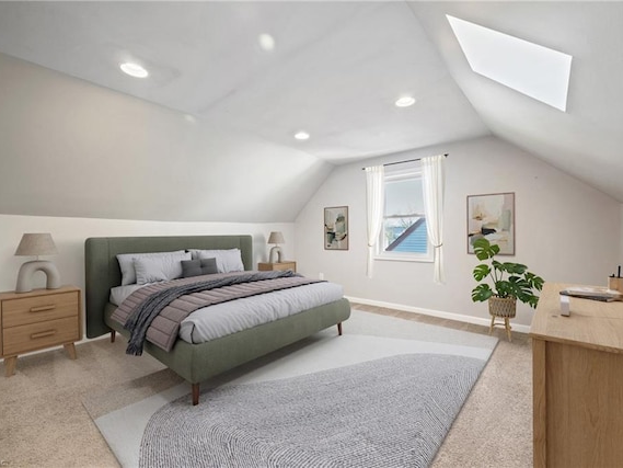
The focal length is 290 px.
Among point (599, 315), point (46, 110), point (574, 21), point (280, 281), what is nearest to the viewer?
point (574, 21)

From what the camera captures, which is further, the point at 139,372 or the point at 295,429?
the point at 139,372

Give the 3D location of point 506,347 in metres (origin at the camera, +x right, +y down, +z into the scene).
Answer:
(2.08, 1.21, 3.07)

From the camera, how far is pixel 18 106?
7.76ft

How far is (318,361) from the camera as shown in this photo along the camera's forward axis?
112 inches

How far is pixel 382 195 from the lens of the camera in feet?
15.5

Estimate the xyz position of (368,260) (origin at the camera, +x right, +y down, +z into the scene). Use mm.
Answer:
(969, 441, 4914)

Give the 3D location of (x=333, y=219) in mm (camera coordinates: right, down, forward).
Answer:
(413, -265, 5382)

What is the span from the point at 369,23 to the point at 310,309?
8.07 ft

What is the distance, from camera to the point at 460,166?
3979 millimetres

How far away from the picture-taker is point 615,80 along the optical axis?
1198mm

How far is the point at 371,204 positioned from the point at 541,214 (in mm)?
2251

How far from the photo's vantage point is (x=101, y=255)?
11.5 feet

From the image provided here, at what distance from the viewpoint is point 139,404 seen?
7.07 feet

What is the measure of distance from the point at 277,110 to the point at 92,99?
1.59 meters

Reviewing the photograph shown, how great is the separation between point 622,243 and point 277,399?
370cm

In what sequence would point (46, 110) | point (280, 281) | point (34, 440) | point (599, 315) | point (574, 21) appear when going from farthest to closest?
1. point (280, 281)
2. point (46, 110)
3. point (34, 440)
4. point (599, 315)
5. point (574, 21)

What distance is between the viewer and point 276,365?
2.76 m

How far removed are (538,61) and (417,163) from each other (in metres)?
2.92

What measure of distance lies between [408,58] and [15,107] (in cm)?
305

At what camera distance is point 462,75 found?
2.16 metres

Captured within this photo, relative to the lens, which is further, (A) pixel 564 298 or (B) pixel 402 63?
(B) pixel 402 63
